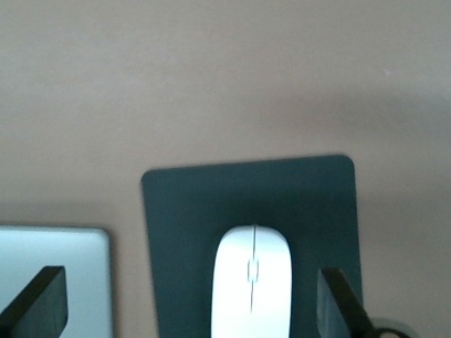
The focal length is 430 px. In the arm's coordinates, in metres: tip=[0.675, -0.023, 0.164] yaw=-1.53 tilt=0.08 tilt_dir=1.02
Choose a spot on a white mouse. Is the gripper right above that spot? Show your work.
White mouse: at (251, 308)
Going straight down, the gripper lands at: (221, 199)
Error right in the picture: about 0.023 m
Error up in the picture: about -0.078 m
Picture right, in the arm's axes = (cos(yaw), sin(yaw)) = (cos(-1.53), sin(-1.53)) = (0.041, -0.999)
Picture up, in the arm's axes = (-sin(yaw), cos(yaw)) = (0.999, 0.041)
Move = error right * picture right + error up * picture up = 0.023 * (0.041, -0.999) + (-0.078) * (0.999, 0.041) = (-0.077, -0.026) m
Goal = tip + move = (0.675, -0.023) + (-0.077, -0.026) = (0.598, -0.049) m
Length of the move = sqrt((-0.077)^2 + (-0.026)^2) = 0.081 m
Lined up (within 0.02 m)? 0.081 >= 0.02, so no
